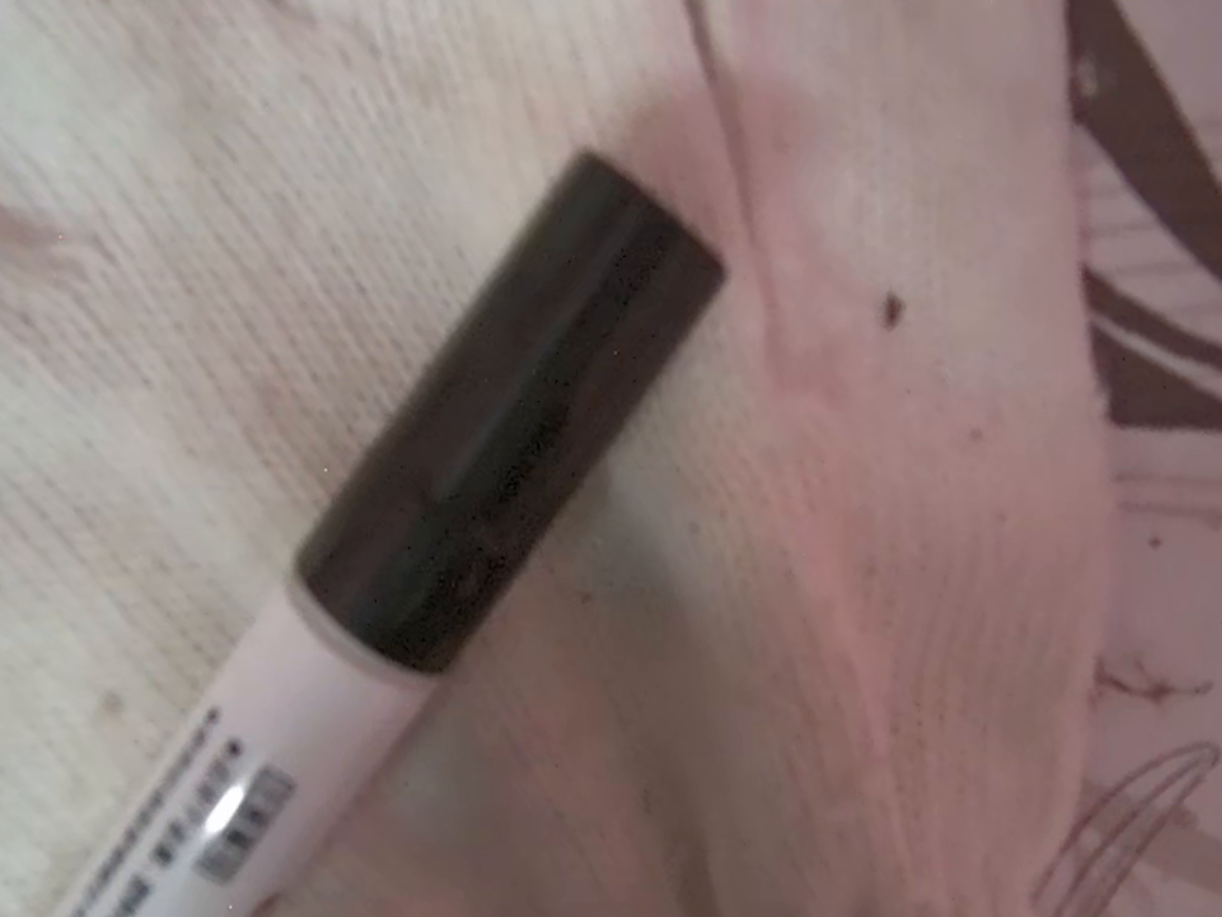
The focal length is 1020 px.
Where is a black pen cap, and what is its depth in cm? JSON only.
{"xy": [569, 333], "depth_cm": 6.9}
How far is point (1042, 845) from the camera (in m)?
0.097
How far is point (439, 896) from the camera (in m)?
0.090
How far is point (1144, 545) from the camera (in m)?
0.098
